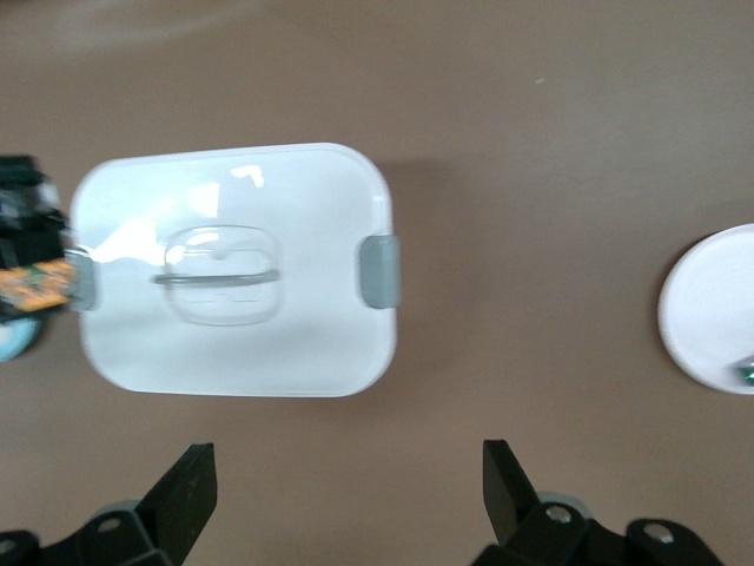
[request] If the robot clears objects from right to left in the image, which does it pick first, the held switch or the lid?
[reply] the lid
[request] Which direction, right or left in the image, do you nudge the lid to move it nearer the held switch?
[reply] left
